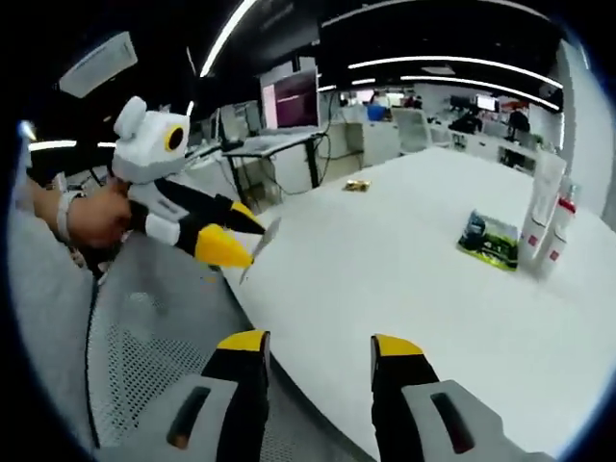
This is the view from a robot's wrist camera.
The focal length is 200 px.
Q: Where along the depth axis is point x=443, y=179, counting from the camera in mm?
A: 510 mm
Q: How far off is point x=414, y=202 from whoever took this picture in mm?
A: 411 mm
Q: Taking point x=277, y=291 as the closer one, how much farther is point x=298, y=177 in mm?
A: 1775 mm
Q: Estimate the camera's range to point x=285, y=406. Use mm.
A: 143 mm
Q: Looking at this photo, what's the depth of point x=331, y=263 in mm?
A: 296 mm
